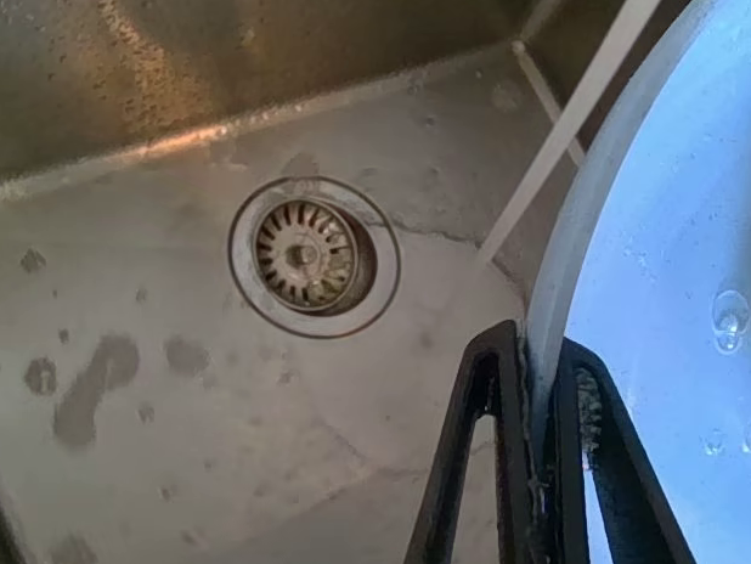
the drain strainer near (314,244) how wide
0.115m.
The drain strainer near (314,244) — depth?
0.542m.
